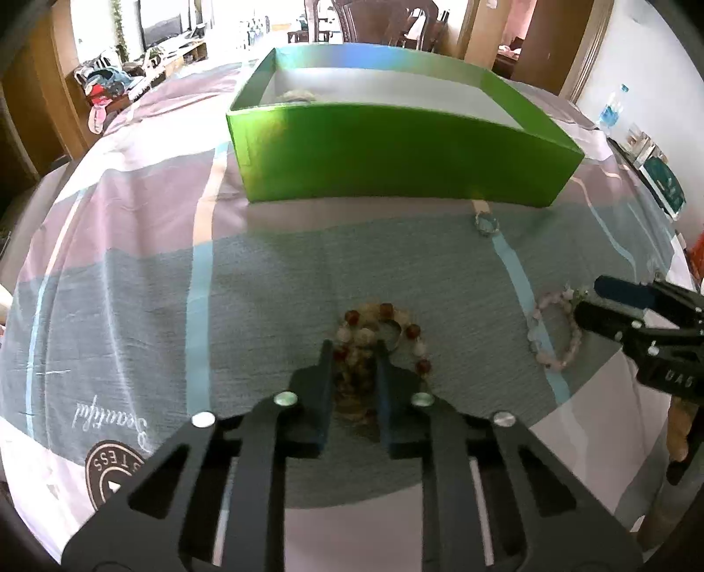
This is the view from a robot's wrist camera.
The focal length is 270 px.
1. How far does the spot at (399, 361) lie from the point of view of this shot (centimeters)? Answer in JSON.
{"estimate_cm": 13.3}
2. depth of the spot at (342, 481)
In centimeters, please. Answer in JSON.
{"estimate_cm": 10.0}
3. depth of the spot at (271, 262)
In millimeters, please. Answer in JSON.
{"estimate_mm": 155}
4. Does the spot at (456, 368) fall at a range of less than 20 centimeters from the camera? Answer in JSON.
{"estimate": true}
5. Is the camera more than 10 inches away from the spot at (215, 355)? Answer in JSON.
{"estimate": false}
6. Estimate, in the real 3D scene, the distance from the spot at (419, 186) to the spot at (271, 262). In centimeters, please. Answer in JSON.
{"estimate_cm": 11.5}
